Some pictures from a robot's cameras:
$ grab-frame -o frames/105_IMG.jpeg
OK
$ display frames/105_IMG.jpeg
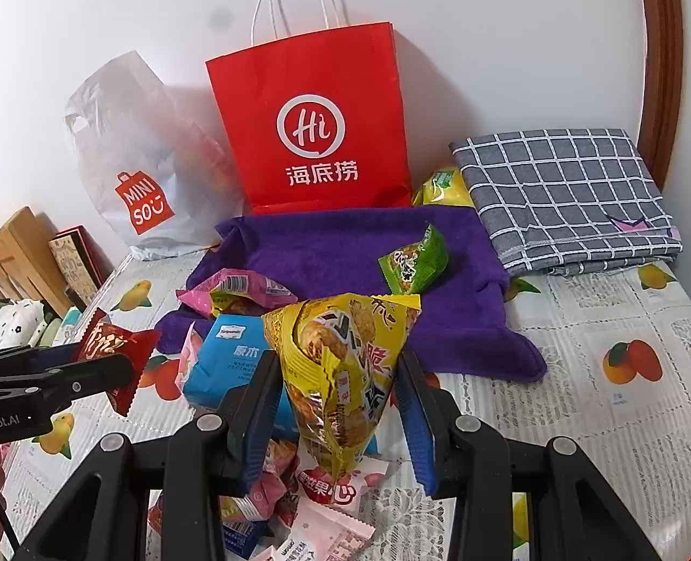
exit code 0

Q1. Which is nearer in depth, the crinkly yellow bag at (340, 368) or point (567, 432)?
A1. The crinkly yellow bag at (340, 368).

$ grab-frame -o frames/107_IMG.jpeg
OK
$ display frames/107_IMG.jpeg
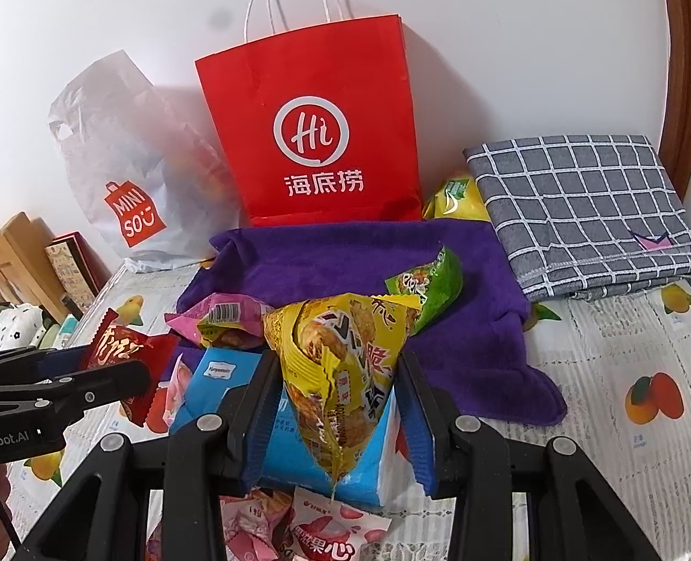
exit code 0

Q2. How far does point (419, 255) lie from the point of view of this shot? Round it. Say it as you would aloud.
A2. Thirty-nine centimetres.

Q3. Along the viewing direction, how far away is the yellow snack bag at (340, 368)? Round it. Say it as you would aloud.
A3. Nine centimetres.

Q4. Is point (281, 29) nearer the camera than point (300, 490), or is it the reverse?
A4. Point (300, 490).

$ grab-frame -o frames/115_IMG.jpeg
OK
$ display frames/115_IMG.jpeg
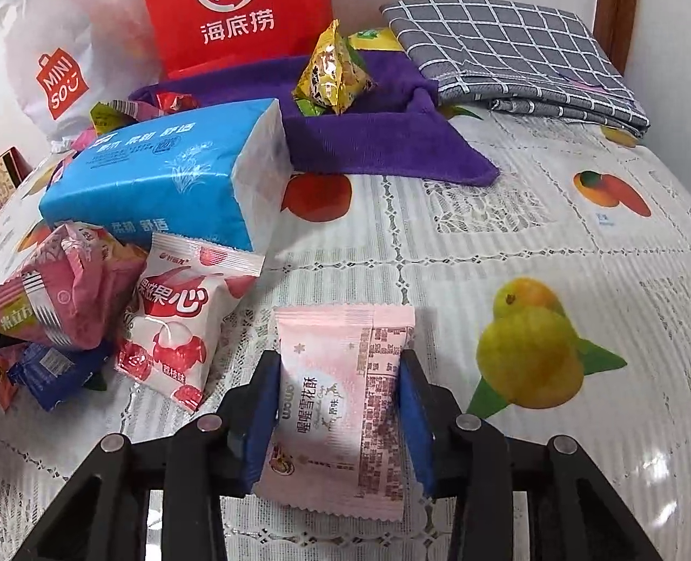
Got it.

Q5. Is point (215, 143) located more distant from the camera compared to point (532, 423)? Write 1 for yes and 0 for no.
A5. 1

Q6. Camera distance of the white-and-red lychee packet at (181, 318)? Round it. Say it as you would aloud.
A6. Thirteen centimetres.

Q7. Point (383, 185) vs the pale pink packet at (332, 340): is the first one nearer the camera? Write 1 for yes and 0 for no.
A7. 0

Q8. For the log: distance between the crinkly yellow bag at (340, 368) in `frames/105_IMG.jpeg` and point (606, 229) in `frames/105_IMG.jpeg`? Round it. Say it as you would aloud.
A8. Forty-three centimetres.

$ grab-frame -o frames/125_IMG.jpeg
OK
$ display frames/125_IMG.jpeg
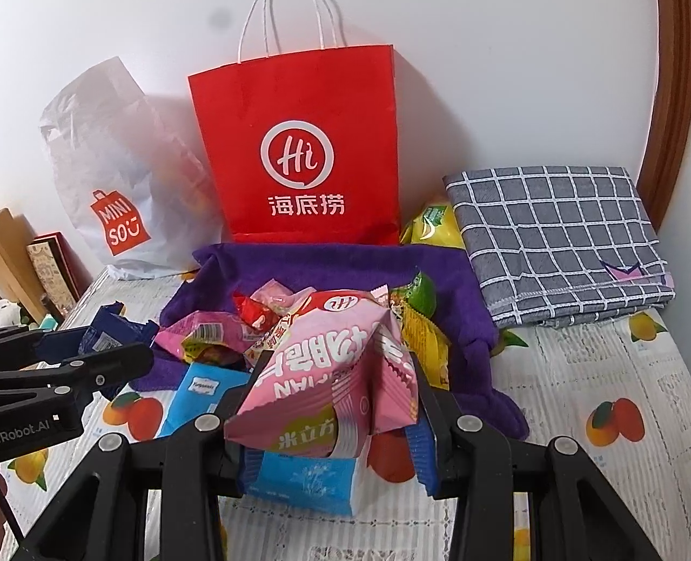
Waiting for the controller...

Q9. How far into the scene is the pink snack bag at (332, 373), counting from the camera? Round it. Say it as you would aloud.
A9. Eight centimetres.

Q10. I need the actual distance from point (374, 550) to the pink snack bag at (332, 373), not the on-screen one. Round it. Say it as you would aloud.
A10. Twenty centimetres.

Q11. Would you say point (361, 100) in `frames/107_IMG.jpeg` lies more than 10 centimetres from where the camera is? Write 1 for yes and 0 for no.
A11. 1

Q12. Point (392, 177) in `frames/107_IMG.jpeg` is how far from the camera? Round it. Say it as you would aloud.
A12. Thirty-six centimetres.

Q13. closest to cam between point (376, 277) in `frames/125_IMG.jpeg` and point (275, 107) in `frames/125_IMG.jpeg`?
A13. Point (275, 107) in `frames/125_IMG.jpeg`.

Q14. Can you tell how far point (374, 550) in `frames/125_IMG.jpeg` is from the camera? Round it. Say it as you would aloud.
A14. Eighteen centimetres.

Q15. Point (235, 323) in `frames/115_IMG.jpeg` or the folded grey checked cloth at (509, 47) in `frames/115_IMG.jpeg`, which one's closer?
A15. Point (235, 323) in `frames/115_IMG.jpeg`.

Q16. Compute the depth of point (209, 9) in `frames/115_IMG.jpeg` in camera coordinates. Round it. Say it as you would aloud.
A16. Twenty-seven centimetres.

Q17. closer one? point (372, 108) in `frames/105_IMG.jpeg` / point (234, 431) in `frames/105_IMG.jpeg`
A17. Point (234, 431) in `frames/105_IMG.jpeg`.

